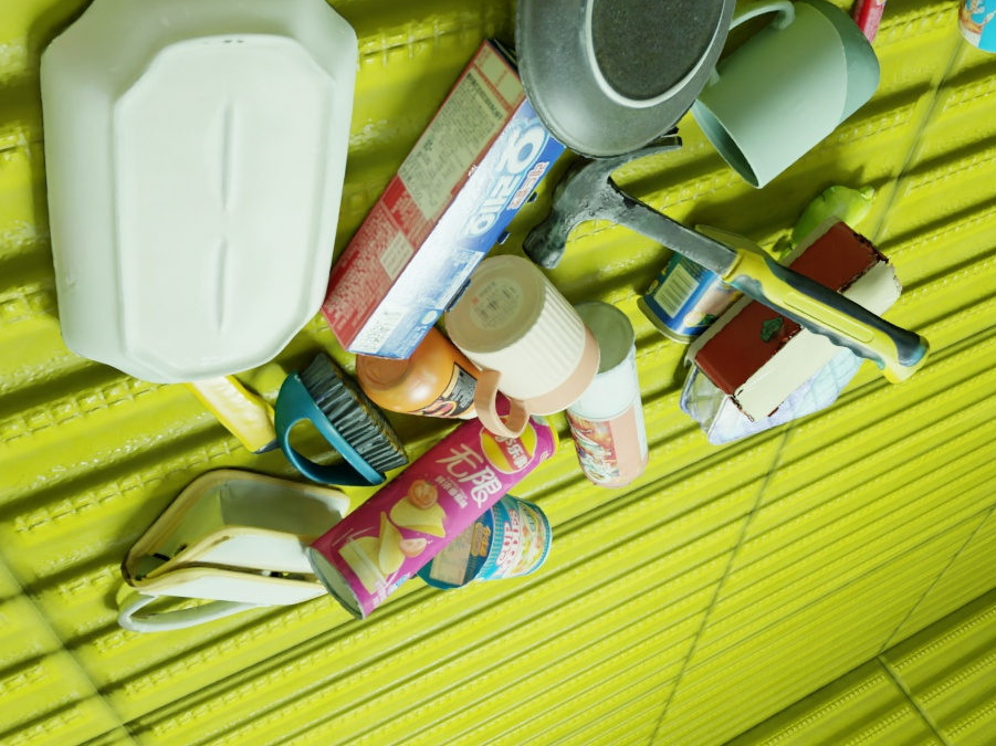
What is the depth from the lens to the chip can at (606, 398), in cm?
88.2
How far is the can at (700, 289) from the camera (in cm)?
84.6
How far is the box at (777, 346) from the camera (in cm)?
83.5
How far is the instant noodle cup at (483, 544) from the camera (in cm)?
90.0
